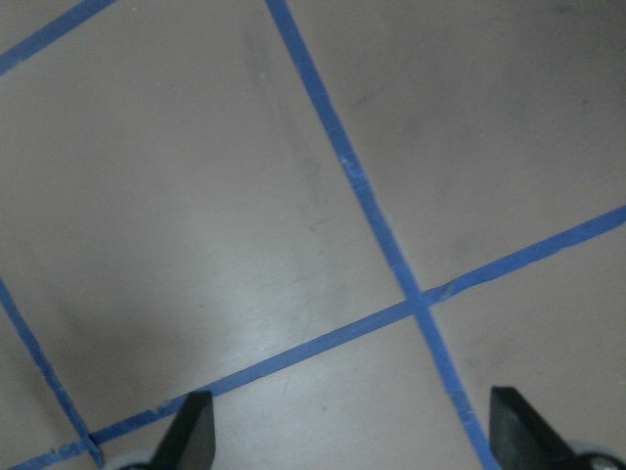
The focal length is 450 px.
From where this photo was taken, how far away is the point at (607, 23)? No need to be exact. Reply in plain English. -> Close to 23 centimetres.
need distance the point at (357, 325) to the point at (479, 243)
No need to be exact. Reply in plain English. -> About 9 centimetres apart.
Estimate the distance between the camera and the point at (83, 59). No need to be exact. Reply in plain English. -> The depth is 27 centimetres.
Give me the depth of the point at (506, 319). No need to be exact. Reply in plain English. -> The depth is 27 centimetres.
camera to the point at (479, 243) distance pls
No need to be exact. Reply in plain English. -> 26 centimetres or so.
